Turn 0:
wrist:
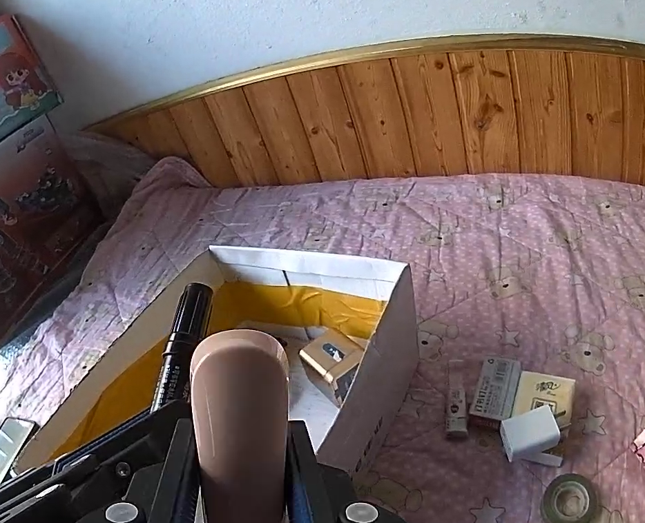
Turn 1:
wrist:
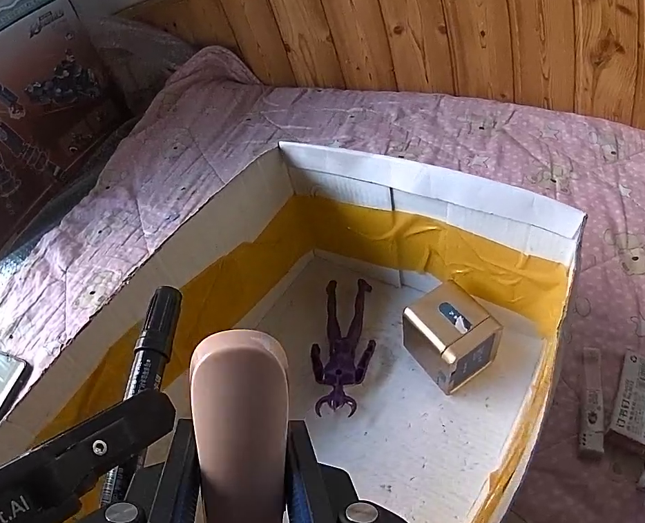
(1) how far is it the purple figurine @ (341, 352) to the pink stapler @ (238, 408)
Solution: Estimated: 217 millimetres.
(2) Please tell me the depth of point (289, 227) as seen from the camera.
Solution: It's about 349 millimetres away.
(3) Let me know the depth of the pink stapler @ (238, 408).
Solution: Estimated at 92 millimetres.
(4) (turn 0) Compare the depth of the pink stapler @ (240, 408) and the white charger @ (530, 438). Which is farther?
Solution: The white charger, I'd say.
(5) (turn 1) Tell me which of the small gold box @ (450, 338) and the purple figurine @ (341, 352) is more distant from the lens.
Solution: The farther one is the purple figurine.
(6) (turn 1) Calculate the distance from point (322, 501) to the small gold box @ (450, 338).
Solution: About 190 millimetres apart.
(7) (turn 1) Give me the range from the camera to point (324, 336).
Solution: Estimated at 326 millimetres.
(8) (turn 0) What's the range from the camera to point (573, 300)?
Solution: That's 414 millimetres.
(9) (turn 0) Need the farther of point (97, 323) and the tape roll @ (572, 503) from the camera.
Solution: It would be point (97, 323).
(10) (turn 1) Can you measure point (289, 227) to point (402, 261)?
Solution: They're about 95 millimetres apart.
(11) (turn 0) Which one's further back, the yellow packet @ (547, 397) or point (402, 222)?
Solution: That's point (402, 222).
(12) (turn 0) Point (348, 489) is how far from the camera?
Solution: About 87 millimetres from the camera.
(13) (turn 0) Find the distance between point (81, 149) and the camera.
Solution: 861 millimetres.
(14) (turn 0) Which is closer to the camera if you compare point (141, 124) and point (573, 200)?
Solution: Point (573, 200), I think.
